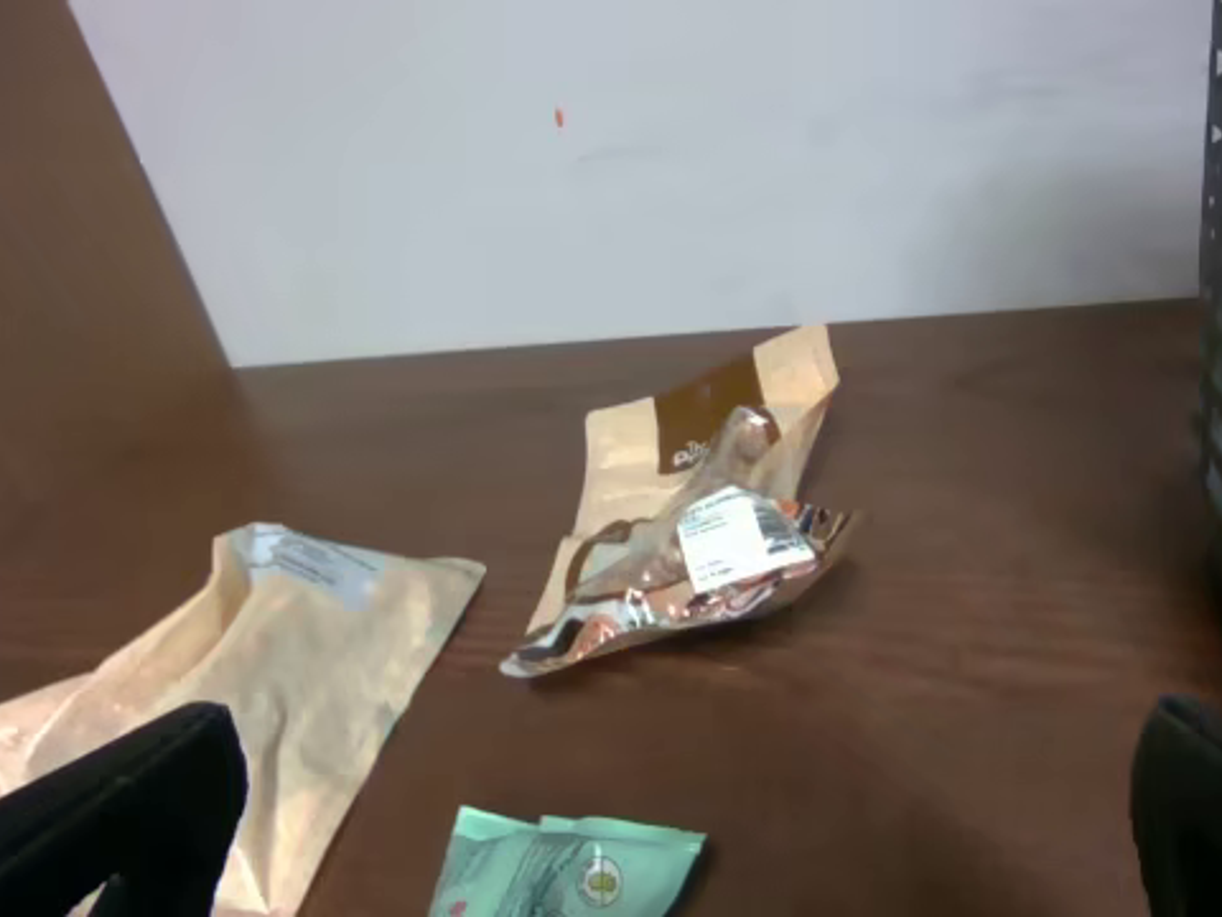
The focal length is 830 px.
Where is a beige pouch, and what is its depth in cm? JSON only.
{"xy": [304, 640], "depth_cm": 34.8}
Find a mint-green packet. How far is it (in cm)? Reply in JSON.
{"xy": [563, 867], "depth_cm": 23.2}
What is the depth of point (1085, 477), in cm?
40.6
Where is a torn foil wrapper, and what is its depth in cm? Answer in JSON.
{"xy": [693, 569], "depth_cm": 33.1}
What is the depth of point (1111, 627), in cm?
32.1
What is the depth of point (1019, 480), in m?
0.413
